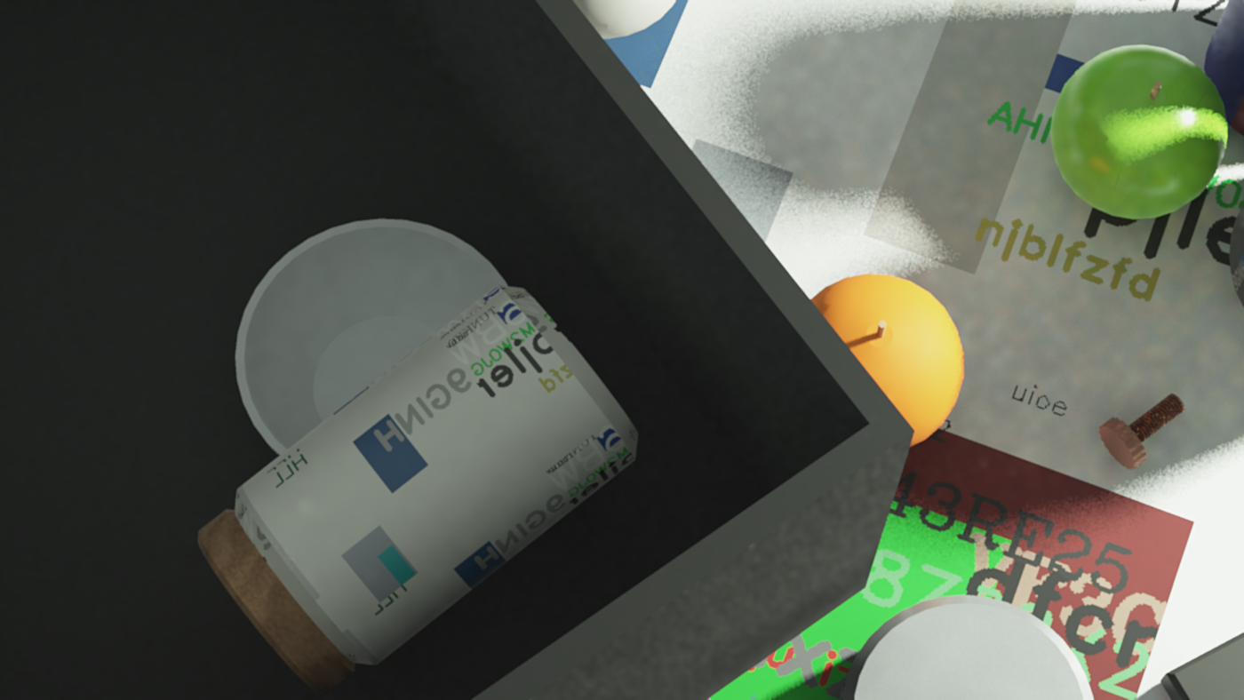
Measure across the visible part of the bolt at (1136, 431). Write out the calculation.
True size ~ 3.1 cm
Opposite edges: (1110, 452), (1180, 399)
Size in the image = sqrt((1180 - 1110)**2 + (452 - 399)**2) = 88 px
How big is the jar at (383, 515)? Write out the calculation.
True size ~ 13.3 cm
Opposite edges: (250, 621), (583, 358)
Size in the image = sqrt((583 - 250)**2 + (621 - 358)**2) = 424 px
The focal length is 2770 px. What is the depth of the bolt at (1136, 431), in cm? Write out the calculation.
Distance = focal length * true size / size in the image = 2770 * 3.1 / 88 = 97.6 cm
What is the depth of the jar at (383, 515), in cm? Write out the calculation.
Distance = focal length * true size / size in the image = 2770 * 13.3 / 424 = 86.9 cm
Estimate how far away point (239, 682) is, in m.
0.954
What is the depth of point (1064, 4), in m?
1.050
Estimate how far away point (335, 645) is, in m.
0.878
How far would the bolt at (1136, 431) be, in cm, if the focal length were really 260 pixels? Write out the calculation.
Distance = focal length * true size / size in the image = 260 * 3.1 / 88 = 9.2 cm
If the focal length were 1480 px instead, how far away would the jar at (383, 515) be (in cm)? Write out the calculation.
Distance = focal length * true size / size in the image = 1480 * 13.3 / 424 = 46.4 cm
